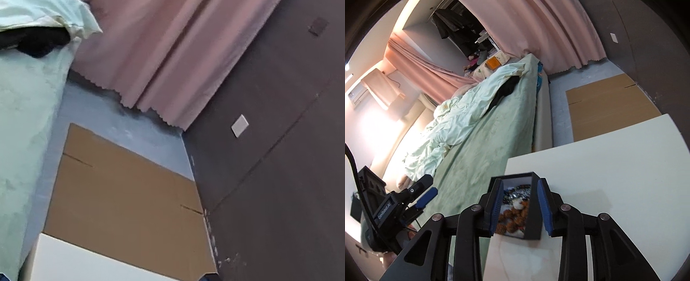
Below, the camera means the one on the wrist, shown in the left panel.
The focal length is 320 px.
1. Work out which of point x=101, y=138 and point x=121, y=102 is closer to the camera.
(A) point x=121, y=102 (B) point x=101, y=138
B
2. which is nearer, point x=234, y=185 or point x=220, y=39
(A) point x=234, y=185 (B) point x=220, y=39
A
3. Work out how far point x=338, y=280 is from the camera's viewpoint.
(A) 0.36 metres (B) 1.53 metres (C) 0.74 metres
C
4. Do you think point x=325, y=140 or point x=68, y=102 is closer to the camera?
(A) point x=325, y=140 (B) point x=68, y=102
A
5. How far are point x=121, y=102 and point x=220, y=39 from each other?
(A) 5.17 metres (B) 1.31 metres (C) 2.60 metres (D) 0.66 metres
D
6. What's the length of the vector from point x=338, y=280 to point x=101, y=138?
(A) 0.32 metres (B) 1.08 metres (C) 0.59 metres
B
